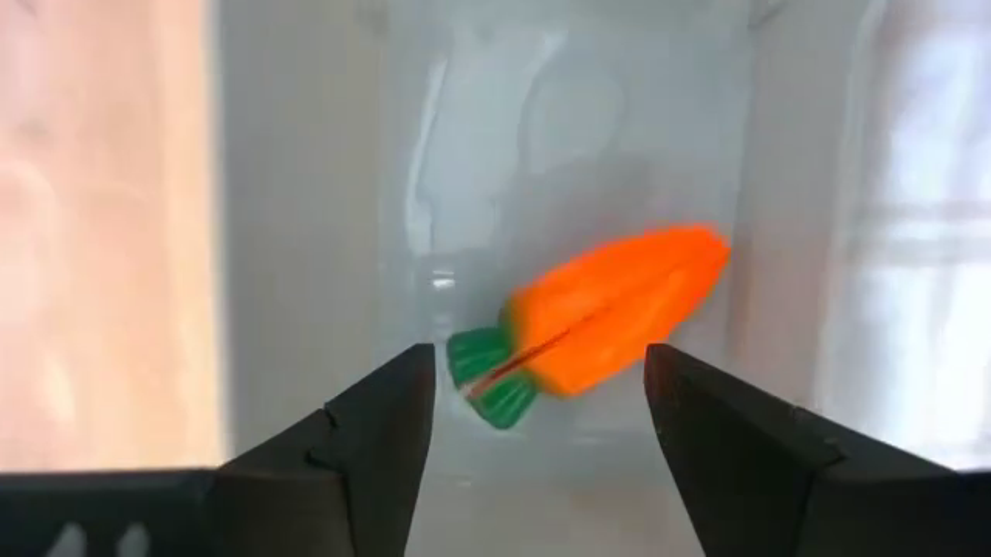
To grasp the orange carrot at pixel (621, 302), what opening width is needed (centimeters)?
3.6
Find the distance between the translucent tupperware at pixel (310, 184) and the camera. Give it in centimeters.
18.4
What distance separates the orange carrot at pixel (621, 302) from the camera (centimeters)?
14.5
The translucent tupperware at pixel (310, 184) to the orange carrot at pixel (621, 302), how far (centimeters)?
12.0
